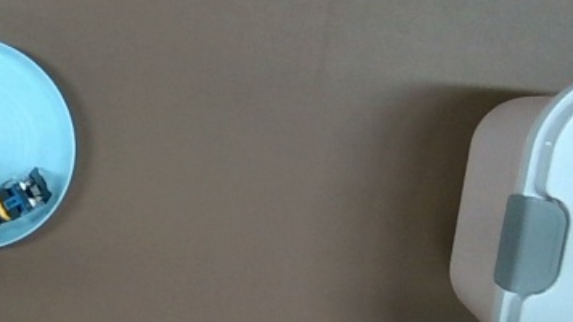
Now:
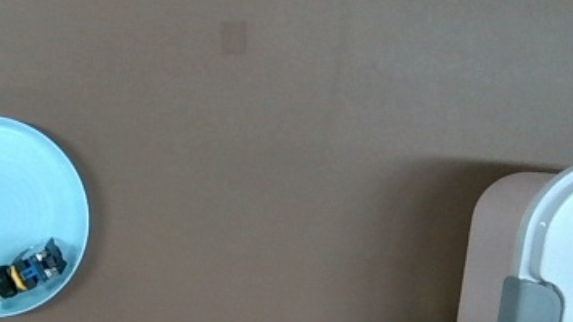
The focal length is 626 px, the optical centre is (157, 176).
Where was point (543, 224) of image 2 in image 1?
[549, 141]
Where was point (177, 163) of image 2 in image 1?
[168, 88]
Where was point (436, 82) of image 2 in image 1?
[437, 4]
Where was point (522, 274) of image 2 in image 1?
[527, 191]
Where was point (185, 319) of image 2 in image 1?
[175, 252]
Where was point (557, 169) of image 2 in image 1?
[557, 96]
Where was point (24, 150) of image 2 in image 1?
[6, 74]
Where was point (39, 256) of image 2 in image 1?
[23, 185]
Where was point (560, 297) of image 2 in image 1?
[566, 213]
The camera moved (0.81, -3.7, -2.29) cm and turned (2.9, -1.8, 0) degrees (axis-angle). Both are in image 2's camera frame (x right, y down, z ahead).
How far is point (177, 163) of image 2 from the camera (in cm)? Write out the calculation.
Same point in image 1: (168, 88)
Lens distortion: small
Corrected for the turn = (168, 88) rotated by (-2.9, 1.8, 0) degrees = (188, 120)
Shift in y = 120 - 163 = -43 px
Pixels from centre = 120 - 176 = -56 px
Depth = (focal length * move down - pixels from centre * move ahead) / shift = (626 * (-3.7) - (-56) * (-2.29)) / (-43) = (-2316.2 - 128.24) / (-43) = -2444.44 / (-43) = 56.8 cm
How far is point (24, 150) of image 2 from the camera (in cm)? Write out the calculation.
Same point in image 1: (6, 74)
Lens distortion: small
Corrected for the turn = (6, 74) rotated by (-2.9, 1.8, 0) degrees = (28, 107)
Shift in y = 107 - 150 = -43 px
Pixels from centre = 107 - 176 = -69 px
Depth = (focal length * move down - pixels from centre * move ahead) / shift = (626 * (-3.7) - (-69) * (-2.29)) / (-43) = (-2316.2 - 158.01) / (-43) = -2474.21 / (-43) = 57.5 cm
